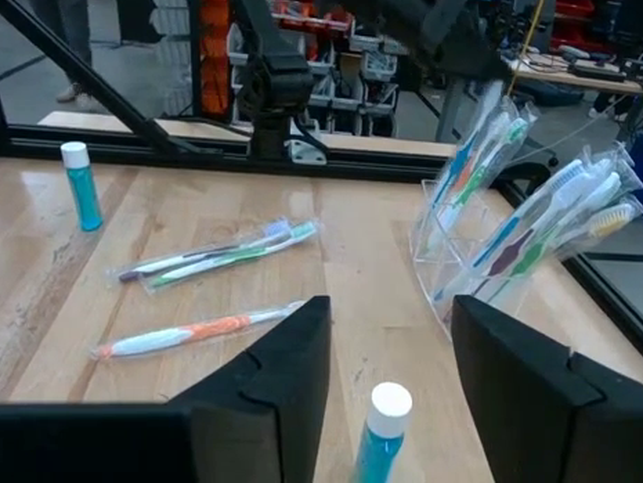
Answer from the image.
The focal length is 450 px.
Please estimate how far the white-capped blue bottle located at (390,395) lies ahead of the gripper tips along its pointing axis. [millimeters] 101 mm
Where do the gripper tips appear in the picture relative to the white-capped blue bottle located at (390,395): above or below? above
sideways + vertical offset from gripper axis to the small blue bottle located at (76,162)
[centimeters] 28.0 cm left, 3.1 cm down
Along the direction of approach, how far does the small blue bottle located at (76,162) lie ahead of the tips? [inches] 13.4 in
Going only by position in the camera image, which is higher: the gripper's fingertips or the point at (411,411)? the gripper's fingertips
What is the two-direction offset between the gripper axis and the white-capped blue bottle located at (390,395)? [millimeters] 13 mm right, 111 mm down
